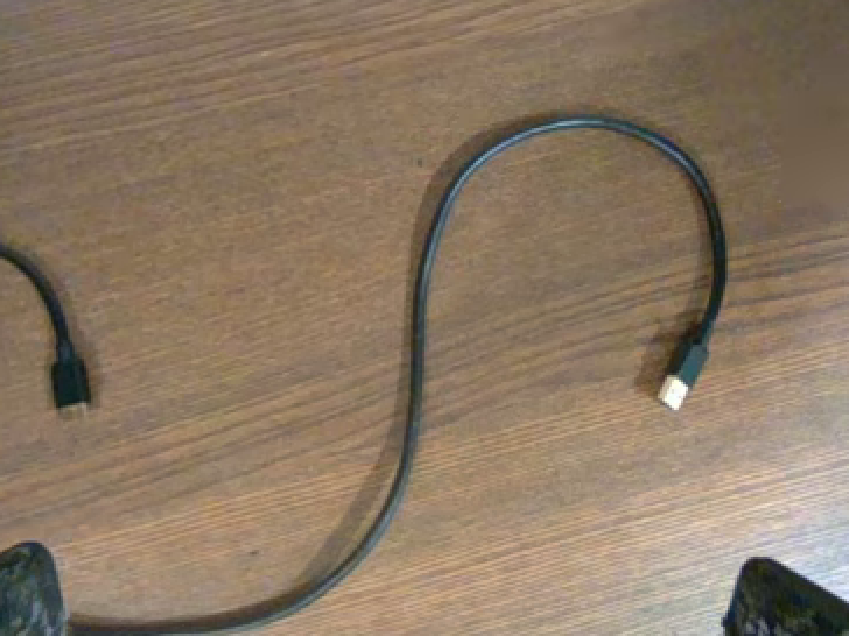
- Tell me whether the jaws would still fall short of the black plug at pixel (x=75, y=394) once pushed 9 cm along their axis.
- Yes.
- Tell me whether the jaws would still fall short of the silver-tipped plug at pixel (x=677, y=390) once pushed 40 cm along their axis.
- No.
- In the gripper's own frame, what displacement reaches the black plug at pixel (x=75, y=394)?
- 0.149 m left; 0.105 m down; 0.219 m forward.
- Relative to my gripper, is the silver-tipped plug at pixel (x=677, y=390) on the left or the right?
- Right.
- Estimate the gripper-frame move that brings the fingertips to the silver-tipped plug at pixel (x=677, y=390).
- 0.119 m right; 0.101 m down; 0.218 m forward.
